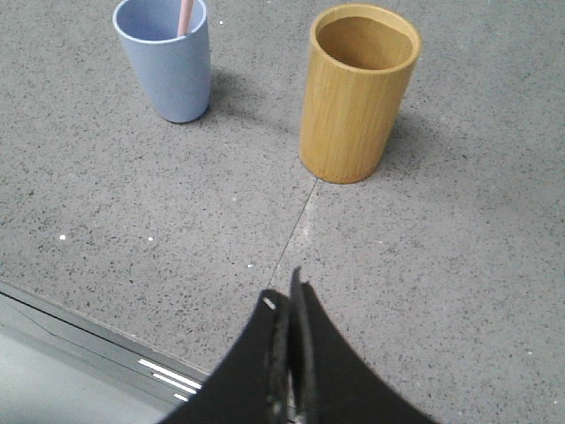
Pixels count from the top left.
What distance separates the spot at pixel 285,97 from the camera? Around 47 centimeters.
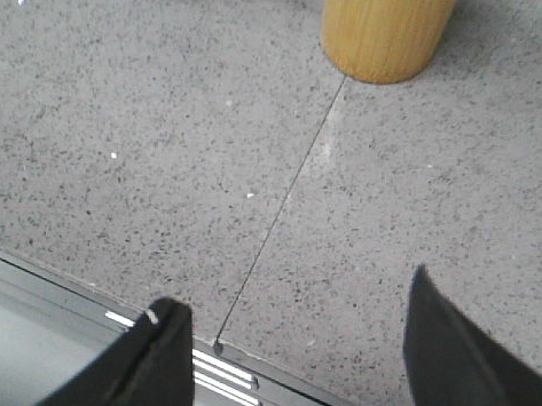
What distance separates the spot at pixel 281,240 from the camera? Around 33 centimeters.
